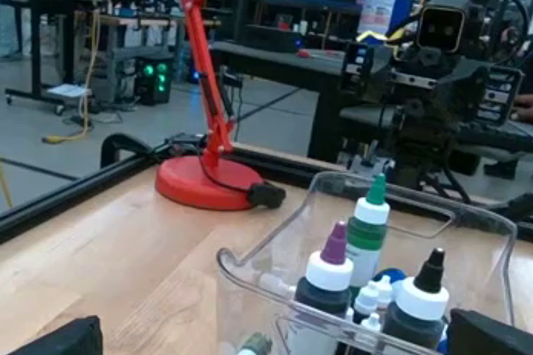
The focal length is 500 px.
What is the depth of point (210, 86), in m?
0.628
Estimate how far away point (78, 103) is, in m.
3.582
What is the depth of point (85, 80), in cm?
365.9
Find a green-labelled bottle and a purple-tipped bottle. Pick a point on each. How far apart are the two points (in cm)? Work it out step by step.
Green-labelled bottle: at (368, 221), depth ~ 39.9 cm
Purple-tipped bottle: at (320, 289), depth ~ 29.3 cm
Offset in the image plane ~ 7.4 cm
Depth offset = 39.9 - 29.3 = 10.6 cm
Total distance = sqrt(offset in the image plane**2 + depth offset**2) = sqrt(7.4**2 + 10.6**2) = 12.9 cm
